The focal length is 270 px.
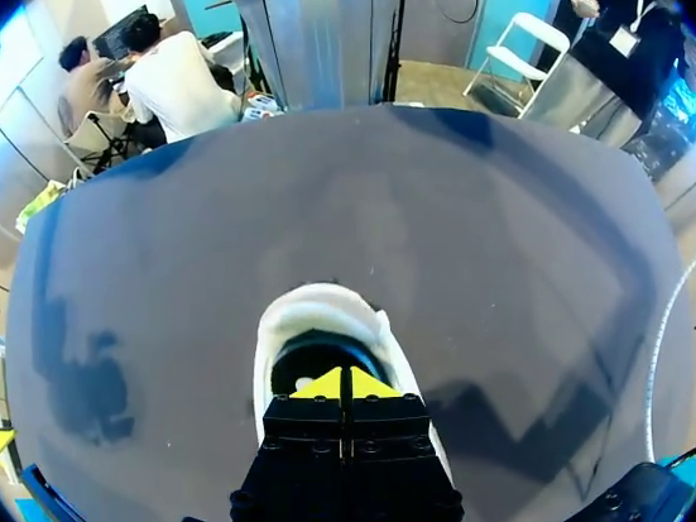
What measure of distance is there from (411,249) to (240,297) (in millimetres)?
162

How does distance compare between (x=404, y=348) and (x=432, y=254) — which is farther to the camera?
(x=432, y=254)

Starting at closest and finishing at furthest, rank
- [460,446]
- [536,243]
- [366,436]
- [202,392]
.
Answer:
[366,436] < [460,446] < [202,392] < [536,243]

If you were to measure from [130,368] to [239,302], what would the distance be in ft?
0.521

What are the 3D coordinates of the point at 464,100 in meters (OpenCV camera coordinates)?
(0.805, -1.120, 1.487)

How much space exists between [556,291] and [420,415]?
24.7cm

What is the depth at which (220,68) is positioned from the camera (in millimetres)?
1060

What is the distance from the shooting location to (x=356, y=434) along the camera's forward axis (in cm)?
7.0

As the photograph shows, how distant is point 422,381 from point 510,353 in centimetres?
8.8

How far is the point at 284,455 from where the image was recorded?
0.060 meters

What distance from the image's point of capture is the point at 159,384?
0.194m

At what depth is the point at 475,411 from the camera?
0.598 feet

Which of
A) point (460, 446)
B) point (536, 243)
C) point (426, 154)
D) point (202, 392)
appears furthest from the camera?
point (426, 154)

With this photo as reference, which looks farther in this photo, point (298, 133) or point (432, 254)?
point (298, 133)

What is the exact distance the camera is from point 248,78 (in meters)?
0.905

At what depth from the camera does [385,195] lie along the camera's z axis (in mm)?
263

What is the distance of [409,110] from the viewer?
0.317 meters

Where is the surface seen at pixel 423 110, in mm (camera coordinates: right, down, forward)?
(105, -208, 317)

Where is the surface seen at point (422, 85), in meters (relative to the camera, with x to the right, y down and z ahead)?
(0.527, -1.250, 1.548)

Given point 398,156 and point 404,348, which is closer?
point 404,348

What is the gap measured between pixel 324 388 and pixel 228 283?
0.179m

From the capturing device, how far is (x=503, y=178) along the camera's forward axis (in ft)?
0.893

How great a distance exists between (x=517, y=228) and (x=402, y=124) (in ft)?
0.619
